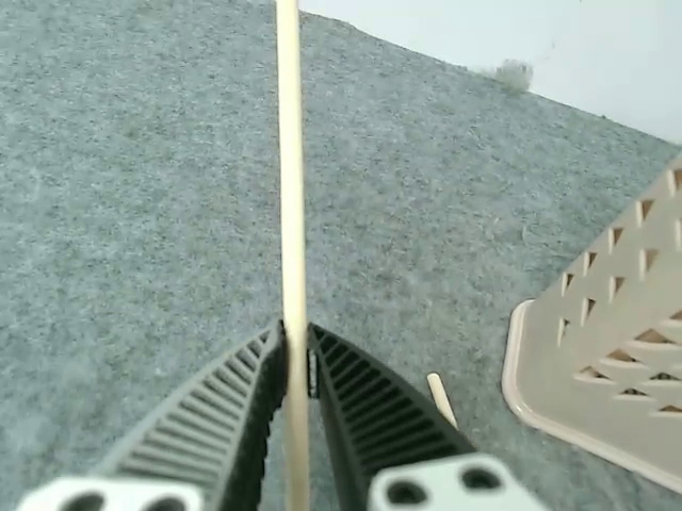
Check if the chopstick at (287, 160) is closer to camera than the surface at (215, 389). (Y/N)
N
